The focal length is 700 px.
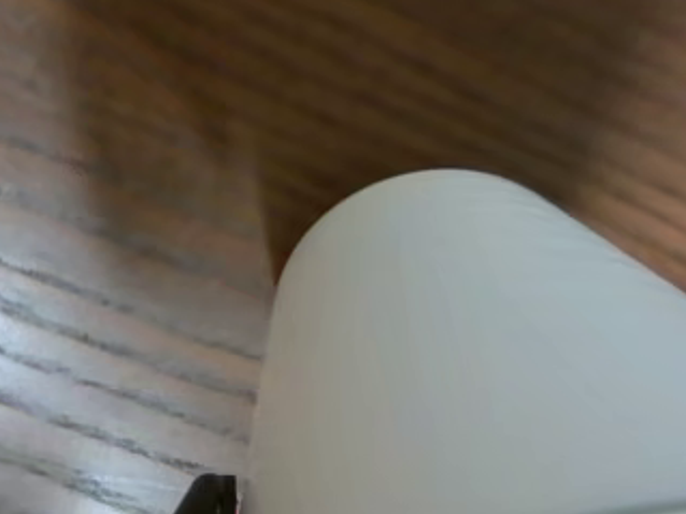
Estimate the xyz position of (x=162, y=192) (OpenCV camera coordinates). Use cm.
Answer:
(-3.5, -1.2, 13.0)

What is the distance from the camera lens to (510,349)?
0.078 meters

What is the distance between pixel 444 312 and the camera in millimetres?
88

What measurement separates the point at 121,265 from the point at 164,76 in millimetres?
37

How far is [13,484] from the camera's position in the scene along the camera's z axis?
0.140m

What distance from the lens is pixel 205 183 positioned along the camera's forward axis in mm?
132

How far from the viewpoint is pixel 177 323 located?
0.139m

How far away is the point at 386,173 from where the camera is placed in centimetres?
14.1

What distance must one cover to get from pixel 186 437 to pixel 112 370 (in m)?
0.023

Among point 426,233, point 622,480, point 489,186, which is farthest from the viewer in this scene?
point 489,186

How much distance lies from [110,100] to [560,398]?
92 millimetres

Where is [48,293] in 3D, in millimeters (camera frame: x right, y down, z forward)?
(-58, 7, 130)

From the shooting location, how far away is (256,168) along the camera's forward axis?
0.438ft

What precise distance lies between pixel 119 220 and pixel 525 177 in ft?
0.270

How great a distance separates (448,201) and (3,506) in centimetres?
11.2

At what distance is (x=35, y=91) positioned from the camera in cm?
11.8

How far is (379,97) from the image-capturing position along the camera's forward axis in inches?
5.35

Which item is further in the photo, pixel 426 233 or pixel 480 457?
pixel 426 233

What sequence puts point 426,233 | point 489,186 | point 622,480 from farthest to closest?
1. point 489,186
2. point 426,233
3. point 622,480

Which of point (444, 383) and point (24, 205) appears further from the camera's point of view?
point (24, 205)

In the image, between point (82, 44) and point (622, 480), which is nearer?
point (622, 480)

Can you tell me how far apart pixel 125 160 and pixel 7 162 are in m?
0.022

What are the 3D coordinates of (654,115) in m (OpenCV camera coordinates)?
(0.062, -0.029, 0.153)
